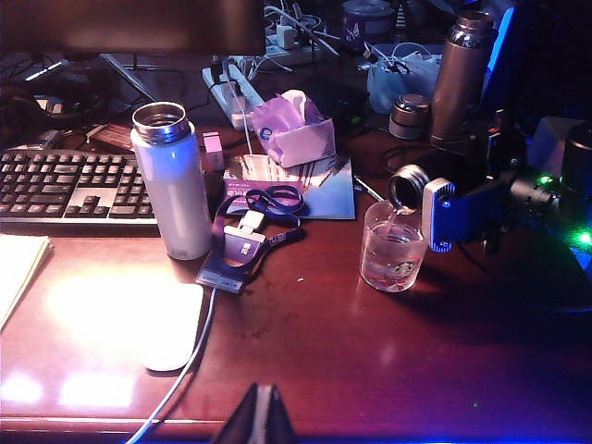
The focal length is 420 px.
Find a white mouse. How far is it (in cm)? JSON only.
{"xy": [171, 316], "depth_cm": 49.0}
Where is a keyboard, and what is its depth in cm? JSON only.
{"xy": [65, 187], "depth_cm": 61.4}
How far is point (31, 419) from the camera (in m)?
0.41
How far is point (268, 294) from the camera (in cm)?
52.2
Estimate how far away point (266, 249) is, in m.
0.57
